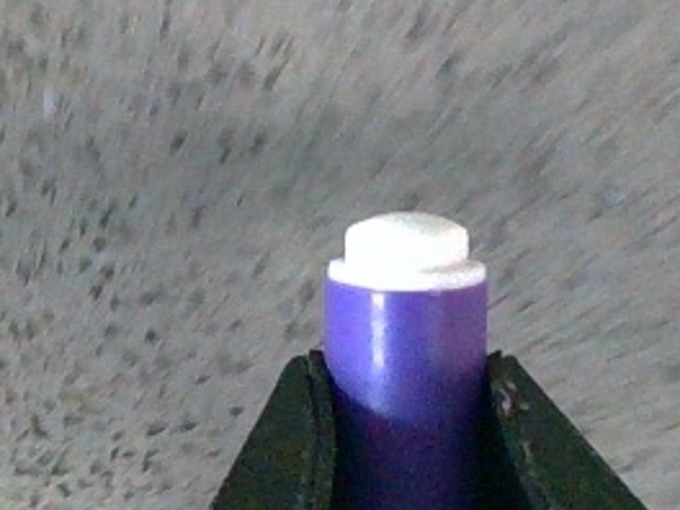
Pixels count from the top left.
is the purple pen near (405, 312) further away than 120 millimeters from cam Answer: No
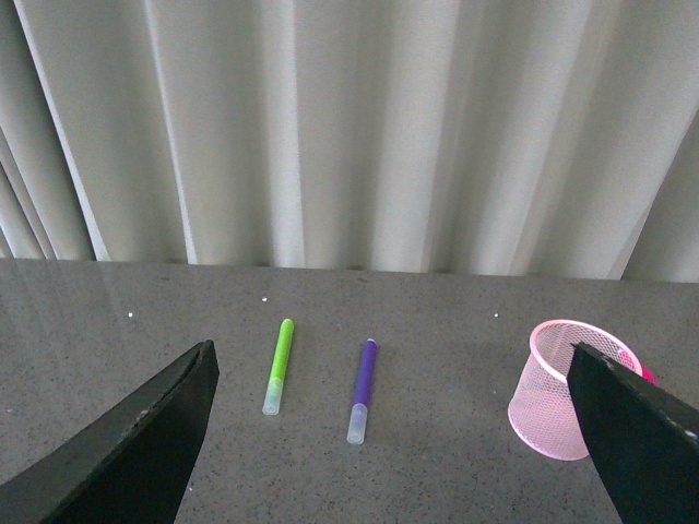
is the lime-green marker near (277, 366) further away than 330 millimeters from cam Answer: Yes
